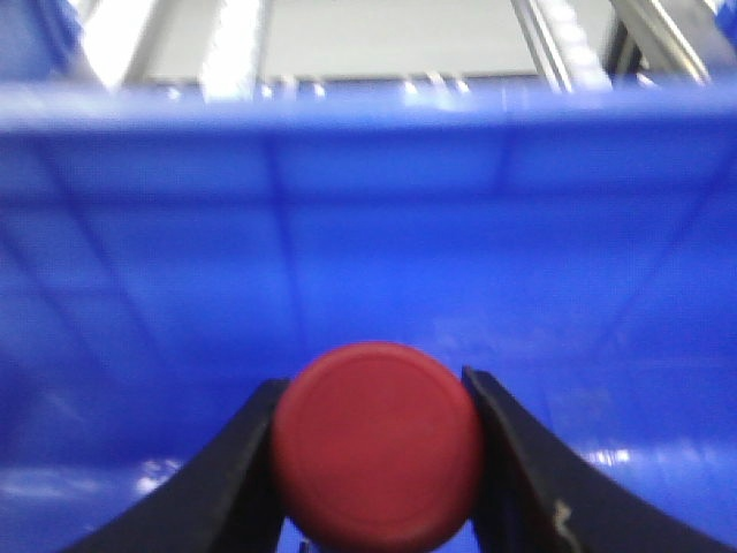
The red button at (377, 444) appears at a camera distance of 92 mm.
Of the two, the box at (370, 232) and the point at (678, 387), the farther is the point at (678, 387).
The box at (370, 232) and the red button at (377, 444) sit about 112 mm from each other.
